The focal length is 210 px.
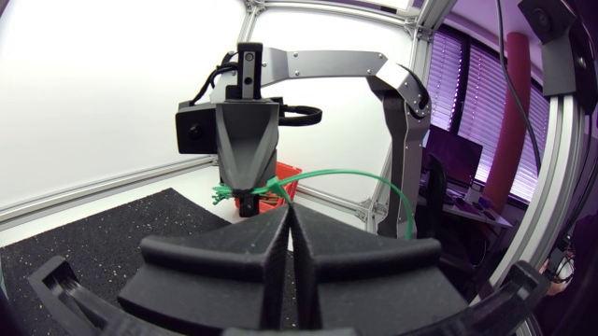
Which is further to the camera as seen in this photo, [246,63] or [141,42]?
[141,42]

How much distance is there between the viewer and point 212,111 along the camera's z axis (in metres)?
0.188

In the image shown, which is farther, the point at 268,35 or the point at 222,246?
the point at 268,35

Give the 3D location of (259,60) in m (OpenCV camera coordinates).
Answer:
(-0.025, -0.075, 0.159)

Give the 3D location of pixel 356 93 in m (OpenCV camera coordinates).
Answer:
(0.244, -0.217, 0.736)

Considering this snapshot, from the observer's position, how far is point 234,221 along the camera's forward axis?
0.543 m

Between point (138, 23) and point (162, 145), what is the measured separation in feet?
1.380

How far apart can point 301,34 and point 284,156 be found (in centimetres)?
51.2

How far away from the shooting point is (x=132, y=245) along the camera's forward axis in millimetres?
305

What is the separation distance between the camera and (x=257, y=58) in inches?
6.21

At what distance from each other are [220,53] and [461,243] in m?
1.765

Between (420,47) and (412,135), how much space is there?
55.1cm

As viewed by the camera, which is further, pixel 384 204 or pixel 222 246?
pixel 384 204

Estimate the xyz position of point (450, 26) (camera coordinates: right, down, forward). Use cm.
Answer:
(206.2, -161.8, 176.5)

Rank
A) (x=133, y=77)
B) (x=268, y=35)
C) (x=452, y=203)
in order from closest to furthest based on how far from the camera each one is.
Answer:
(x=133, y=77)
(x=268, y=35)
(x=452, y=203)

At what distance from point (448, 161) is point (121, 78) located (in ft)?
6.911

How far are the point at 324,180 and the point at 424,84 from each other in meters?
0.535

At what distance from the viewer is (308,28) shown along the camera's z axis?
75.2cm

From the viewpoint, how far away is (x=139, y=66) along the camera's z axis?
46.5 cm

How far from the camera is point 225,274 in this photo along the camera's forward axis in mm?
37

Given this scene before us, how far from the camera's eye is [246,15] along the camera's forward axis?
81.1cm

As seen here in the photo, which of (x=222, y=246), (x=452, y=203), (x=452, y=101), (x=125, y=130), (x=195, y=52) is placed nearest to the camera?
(x=222, y=246)

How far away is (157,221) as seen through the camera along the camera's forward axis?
16.21 inches
